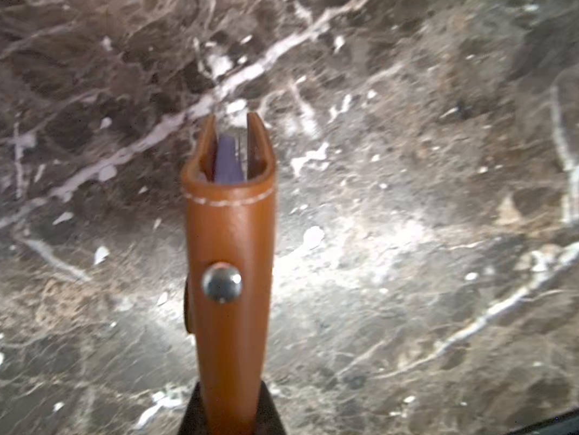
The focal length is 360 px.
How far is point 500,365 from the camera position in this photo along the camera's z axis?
23.4cm

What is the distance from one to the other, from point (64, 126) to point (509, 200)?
22.1 centimetres

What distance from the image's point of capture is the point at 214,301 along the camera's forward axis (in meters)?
0.06

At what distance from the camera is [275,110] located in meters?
0.17

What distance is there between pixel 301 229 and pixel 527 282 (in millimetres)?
132

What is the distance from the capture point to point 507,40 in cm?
18.8

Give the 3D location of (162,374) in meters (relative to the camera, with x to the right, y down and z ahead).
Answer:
(-0.066, 0.074, 0.181)

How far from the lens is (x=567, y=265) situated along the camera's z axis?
0.23 metres

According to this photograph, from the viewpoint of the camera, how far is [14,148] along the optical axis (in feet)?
0.45

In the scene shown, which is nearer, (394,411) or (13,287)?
(13,287)

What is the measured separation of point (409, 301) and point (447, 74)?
10.8 centimetres

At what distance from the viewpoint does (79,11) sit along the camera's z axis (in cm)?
13.3

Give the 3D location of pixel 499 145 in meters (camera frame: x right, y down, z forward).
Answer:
(0.102, -0.035, 0.201)

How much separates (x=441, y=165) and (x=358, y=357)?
0.10 meters

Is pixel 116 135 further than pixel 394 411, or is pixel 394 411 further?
pixel 394 411

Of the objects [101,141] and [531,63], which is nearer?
[101,141]

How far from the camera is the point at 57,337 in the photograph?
0.531 ft

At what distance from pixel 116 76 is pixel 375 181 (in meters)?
0.13

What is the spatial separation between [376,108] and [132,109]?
11.3 cm

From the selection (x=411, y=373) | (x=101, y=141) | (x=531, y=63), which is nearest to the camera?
(x=101, y=141)

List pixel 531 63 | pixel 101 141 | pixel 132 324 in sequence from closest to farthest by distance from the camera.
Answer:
pixel 101 141 < pixel 132 324 < pixel 531 63

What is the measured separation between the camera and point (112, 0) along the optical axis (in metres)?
0.14

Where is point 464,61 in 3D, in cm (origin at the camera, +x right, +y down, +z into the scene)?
(8.0, -7.0, 18.5)
